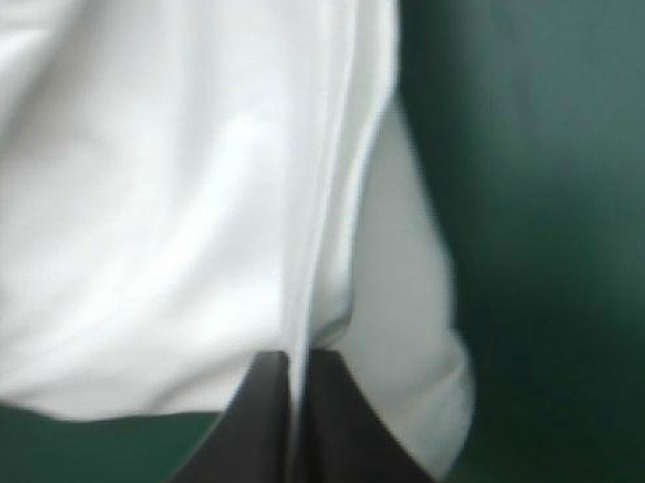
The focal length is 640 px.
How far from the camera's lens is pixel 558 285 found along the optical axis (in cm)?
19.1

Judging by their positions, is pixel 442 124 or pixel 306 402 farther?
pixel 442 124

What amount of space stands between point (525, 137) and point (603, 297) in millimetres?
51

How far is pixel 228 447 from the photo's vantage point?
0.084m

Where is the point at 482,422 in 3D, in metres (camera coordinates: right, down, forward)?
(0.048, 0.055, 0.200)

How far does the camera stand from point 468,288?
0.198 m

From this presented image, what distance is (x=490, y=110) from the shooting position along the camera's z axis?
19.4cm

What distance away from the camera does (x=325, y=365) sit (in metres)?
0.109

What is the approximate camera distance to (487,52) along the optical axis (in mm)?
193

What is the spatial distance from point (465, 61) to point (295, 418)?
0.129m

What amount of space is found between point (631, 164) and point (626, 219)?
0.050 feet

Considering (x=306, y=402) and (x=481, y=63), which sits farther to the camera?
(x=481, y=63)

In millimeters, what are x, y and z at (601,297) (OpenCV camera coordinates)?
(79, 16, 188)

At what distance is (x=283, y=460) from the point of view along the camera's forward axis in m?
0.092

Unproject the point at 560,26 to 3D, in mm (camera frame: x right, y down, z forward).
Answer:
(68, -61, 187)

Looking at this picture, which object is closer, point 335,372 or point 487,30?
point 335,372

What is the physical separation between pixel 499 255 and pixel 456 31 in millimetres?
69

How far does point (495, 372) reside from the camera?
0.198 metres

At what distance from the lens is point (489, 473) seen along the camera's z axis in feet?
0.656

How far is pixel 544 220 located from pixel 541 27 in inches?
2.19
